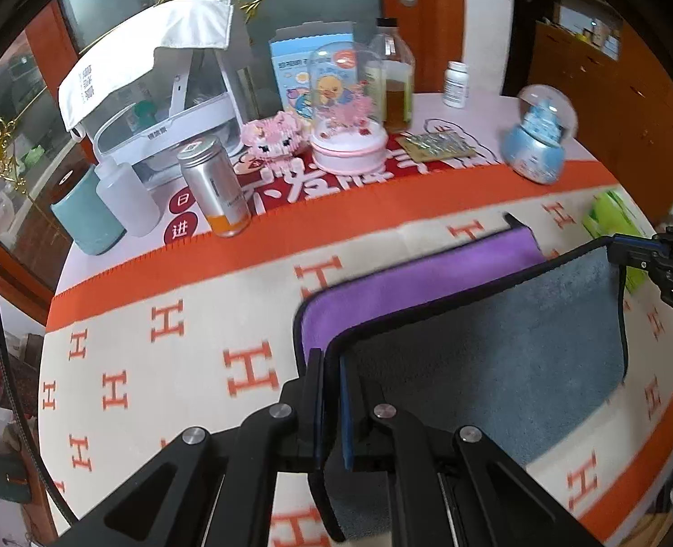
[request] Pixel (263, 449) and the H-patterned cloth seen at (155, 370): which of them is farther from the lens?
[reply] the H-patterned cloth seen at (155, 370)
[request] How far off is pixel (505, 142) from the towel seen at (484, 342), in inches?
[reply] 14in
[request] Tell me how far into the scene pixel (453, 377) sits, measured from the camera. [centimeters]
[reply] 15cm
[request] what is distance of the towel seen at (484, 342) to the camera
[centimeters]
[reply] 16cm
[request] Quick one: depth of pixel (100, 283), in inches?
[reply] 12in
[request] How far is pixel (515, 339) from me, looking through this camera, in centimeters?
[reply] 17cm
